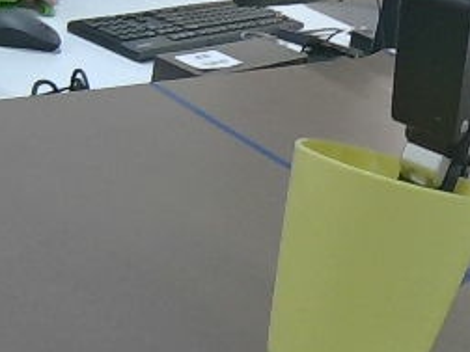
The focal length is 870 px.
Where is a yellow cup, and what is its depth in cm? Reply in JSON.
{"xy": [377, 248], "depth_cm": 31.7}
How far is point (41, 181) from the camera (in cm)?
64.0
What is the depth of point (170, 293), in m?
0.558
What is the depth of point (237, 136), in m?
0.776
